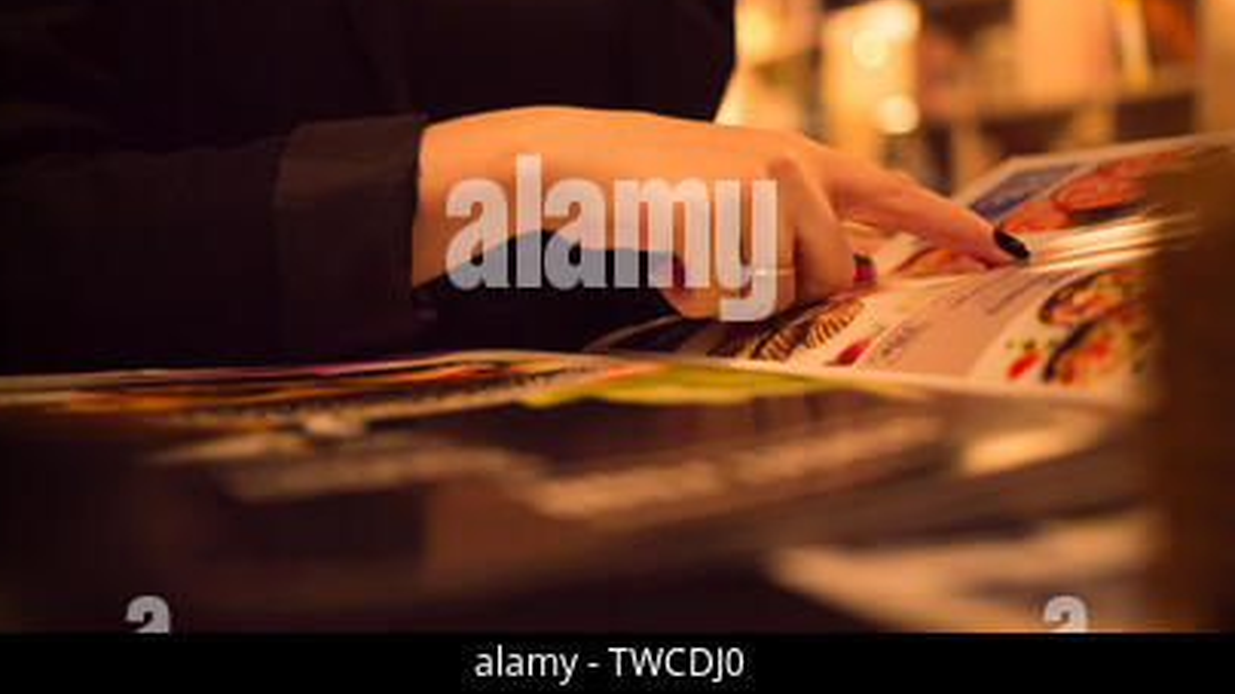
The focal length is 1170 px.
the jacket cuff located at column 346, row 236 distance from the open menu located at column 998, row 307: 7.9 inches
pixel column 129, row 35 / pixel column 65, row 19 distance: 1.6 inches
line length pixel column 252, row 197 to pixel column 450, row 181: 2.6 inches
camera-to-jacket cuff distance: 14.7 inches
